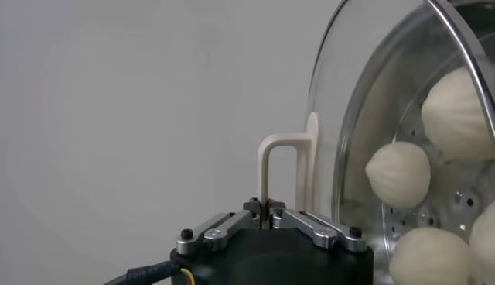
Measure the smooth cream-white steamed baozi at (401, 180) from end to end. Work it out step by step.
True size ≈ 7.5 cm
Opposite edges: (389, 143), (410, 206)
Size in pixels = √((410 − 389)² + (206 − 143)²) = 66 px
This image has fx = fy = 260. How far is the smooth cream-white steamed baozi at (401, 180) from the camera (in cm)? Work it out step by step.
Depth = focal length × true size / size in pixels = 260 × 7.5 / 66 = 29.5 cm
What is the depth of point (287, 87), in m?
0.545
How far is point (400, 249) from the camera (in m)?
0.240
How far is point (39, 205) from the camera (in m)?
0.563
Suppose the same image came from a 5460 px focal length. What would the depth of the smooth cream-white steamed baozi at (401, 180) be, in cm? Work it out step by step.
Depth = focal length × true size / size in pixels = 5460 × 7.5 / 66 = 620.5 cm
